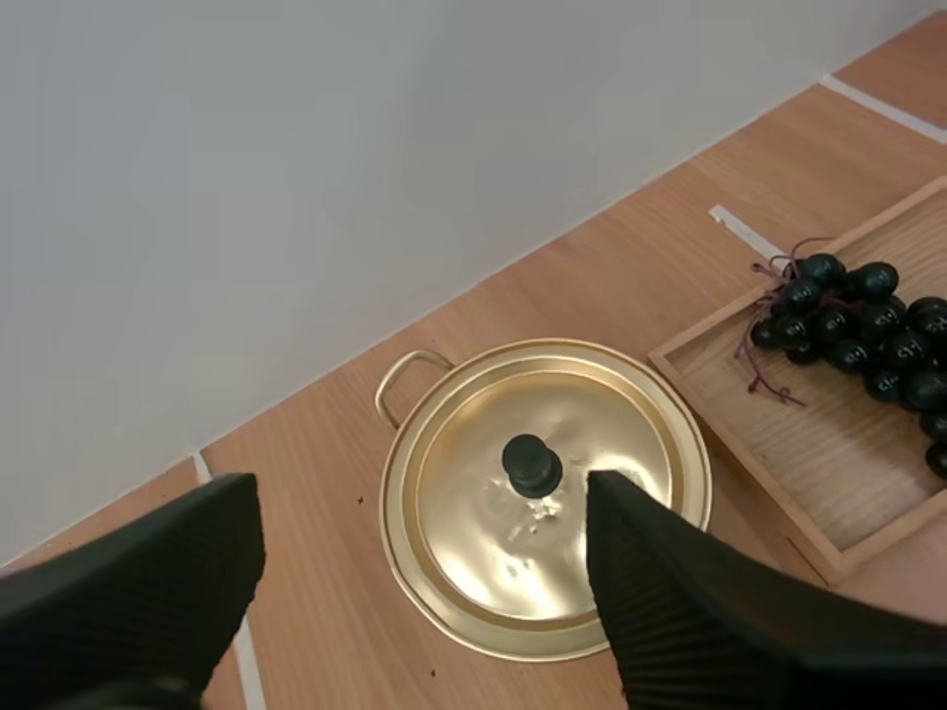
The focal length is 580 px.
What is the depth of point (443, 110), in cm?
35.1
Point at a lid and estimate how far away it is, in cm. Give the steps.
Location: (592, 445)
Opposite edges: (431, 621), (644, 367)
Apparent size = √((644 − 431)² + (621 − 367)²) = 331 px
Real size ≈ 16.8 cm
Distance = focal length × real size / apparent size = 580 × 16.8 / 331 = 29.4 cm
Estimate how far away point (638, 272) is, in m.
0.439
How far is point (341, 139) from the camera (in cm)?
33.4
